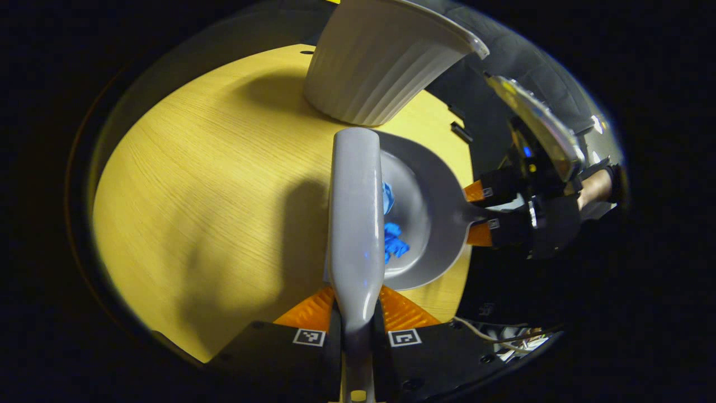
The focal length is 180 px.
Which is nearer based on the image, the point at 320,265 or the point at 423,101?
the point at 320,265

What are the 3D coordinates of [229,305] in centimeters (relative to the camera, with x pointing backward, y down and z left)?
(-13.8, 13.5, 15.2)

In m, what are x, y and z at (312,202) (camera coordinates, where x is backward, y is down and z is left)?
(-0.218, -0.003, 0.055)

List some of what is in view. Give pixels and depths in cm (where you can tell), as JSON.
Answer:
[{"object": "dustpan", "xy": [433, 224], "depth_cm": 23.5}, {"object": "small grey broom", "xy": [356, 212], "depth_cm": 11.2}, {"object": "bin", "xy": [375, 66]}, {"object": "blue wads", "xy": [394, 244]}]

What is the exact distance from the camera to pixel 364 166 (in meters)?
0.123

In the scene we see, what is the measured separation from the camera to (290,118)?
0.813 ft

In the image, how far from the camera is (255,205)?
190 mm

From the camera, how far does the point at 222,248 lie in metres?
0.156

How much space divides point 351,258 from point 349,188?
0.051 metres

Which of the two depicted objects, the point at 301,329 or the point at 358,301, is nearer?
the point at 301,329

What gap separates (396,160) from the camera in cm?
24.3

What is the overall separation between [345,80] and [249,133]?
0.165 meters

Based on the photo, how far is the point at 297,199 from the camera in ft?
0.697

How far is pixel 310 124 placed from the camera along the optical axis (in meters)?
0.256

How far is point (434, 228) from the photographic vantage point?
23.0 centimetres

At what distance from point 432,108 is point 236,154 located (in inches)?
19.16

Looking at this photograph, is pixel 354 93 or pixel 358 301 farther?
pixel 354 93
